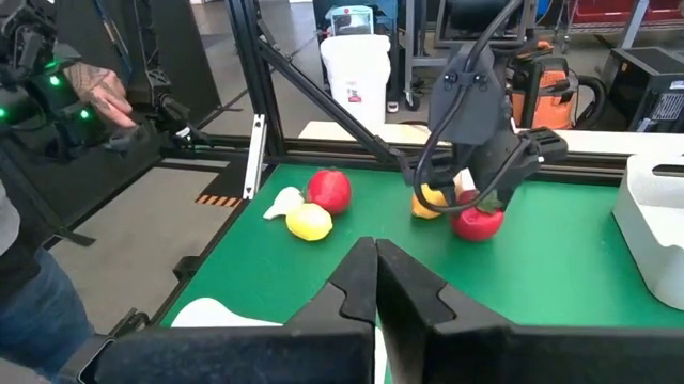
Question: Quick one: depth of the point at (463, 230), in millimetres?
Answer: About 458 millimetres.

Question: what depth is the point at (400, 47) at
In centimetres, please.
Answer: Estimated at 265.6 centimetres.

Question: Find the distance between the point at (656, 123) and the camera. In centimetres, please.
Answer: The camera is 169.5 centimetres from the point at (656, 123).

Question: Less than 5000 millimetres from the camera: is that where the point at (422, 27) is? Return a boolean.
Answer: true

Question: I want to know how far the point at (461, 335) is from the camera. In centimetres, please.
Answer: 4.9 centimetres or so.

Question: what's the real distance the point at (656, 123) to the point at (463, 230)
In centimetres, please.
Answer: approx 189.9 centimetres

